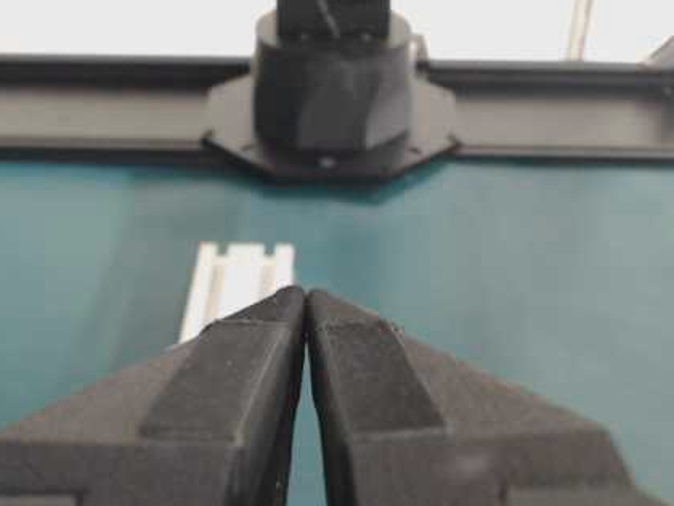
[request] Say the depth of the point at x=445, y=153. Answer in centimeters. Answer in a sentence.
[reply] Looking through the camera, the point at x=445, y=153 is about 84 centimeters away.
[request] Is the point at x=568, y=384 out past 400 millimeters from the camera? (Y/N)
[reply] Y
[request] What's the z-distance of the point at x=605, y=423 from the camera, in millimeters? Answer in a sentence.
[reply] Along the camera's viewing axis, the point at x=605, y=423 is 574 millimeters out.
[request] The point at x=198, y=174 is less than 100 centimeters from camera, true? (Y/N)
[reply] Y
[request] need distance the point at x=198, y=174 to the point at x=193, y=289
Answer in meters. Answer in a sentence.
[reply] Measured point to point, the point at x=198, y=174 and the point at x=193, y=289 are 0.19 meters apart.
